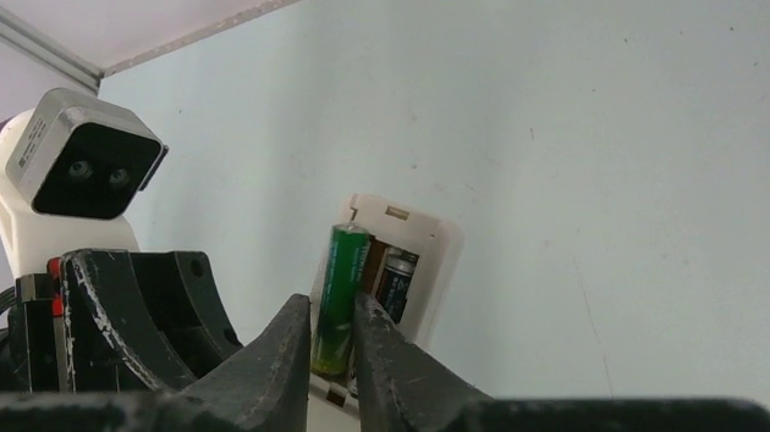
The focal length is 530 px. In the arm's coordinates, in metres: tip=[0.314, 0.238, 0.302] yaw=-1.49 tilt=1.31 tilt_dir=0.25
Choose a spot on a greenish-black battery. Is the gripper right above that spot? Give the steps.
Greenish-black battery: pixel (350, 238)
Spot straight below the gripper: (332, 307)
Error right in the picture: about 0.012 m
Error up in the picture: about 0.016 m
Picture right, in the arm's axes = (cos(yaw), sin(yaw)) = (cos(-1.49), sin(-1.49)) = (0.081, -0.997)
Picture up, in the arm's axes = (-sin(yaw), cos(yaw)) = (0.997, 0.081)
Move = error right * picture right + error up * picture up = 0.012 * (0.081, -0.997) + 0.016 * (0.997, 0.081) = (0.017, -0.011) m
Goal = tip + move = (0.314, 0.238) + (0.017, -0.011) = (0.331, 0.227) m
Length of the move = sqrt(0.017^2 + (-0.011)^2) = 0.02025 m
Lined up (within 0.02 m)? 0.02025 >= 0.02, so no
